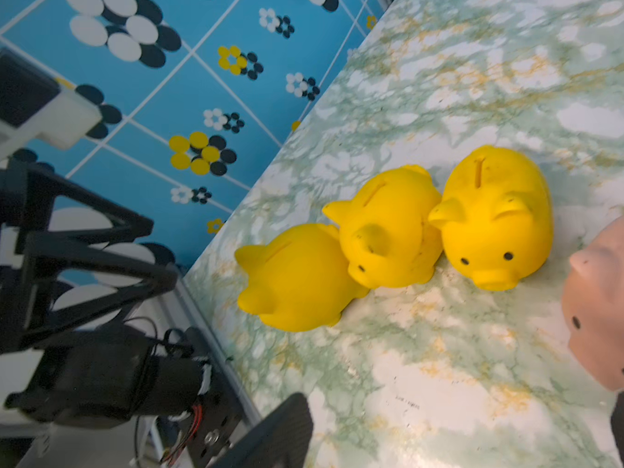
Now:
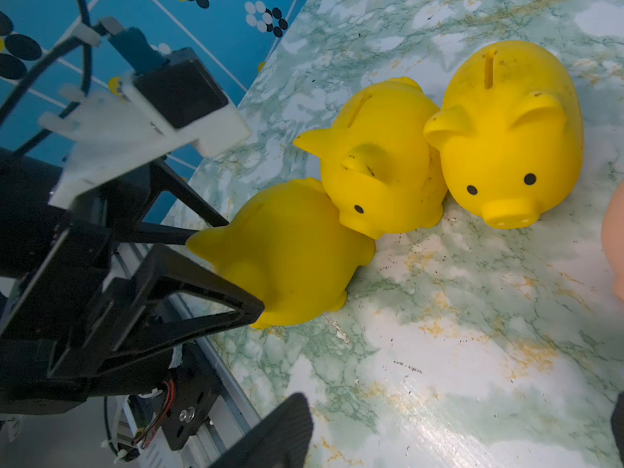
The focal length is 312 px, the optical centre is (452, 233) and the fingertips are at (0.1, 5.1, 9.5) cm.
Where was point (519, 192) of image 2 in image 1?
[500, 265]
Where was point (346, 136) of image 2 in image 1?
[362, 213]
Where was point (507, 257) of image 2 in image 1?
[494, 311]
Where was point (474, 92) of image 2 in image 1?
[467, 188]
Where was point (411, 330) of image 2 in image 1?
[412, 370]
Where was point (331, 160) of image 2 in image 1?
[348, 229]
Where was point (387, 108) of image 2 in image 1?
[397, 195]
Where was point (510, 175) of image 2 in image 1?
[493, 252]
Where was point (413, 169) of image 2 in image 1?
[411, 246]
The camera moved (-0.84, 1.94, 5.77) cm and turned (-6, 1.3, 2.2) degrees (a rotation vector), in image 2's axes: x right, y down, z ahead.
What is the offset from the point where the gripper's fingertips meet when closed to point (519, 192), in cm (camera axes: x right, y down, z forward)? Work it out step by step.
Match in image 1: (500, 265)
Lens distortion: small, but non-square pixels can throw off triangulation
Estimated depth ~ 19.0 cm
Right of the camera ~ 4.0 cm
Down from the camera ~ -2.3 cm
Offset = (right, down, depth) - fingertips = (4.0, -2.3, 19.0) - (0.1, 5.1, 9.5) = (3.9, -7.4, 9.5) cm
Between the fingers? no
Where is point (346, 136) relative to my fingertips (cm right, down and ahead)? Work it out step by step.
Match in image 1: (362, 213)
Lens distortion: small, but non-square pixels can throw off triangulation
Estimated depth ~ 22.0 cm
Right of the camera ~ -7.5 cm
Down from the camera ~ -6.4 cm
Offset = (right, down, depth) - fingertips = (-7.5, -6.4, 22.0) - (0.1, 5.1, 9.5) = (-7.6, -11.5, 12.5) cm
Between the fingers? no
